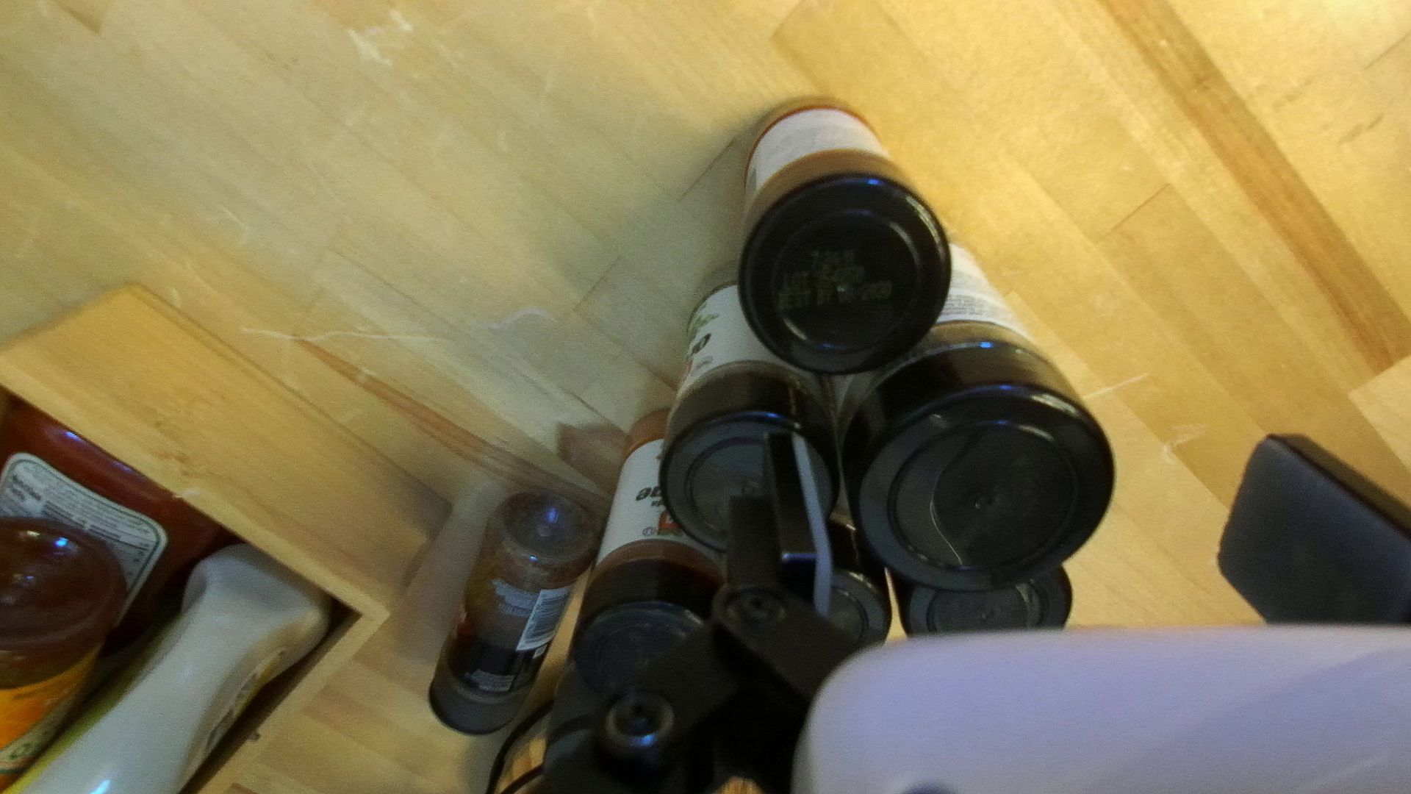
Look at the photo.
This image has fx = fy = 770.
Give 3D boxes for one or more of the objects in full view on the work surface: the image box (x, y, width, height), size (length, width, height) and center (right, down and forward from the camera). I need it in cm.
pepper grinder bottle: [739, 99, 211, 275]; [4.3, 4.1, 10.9]; [3.1, -5.1, 20.7] cm

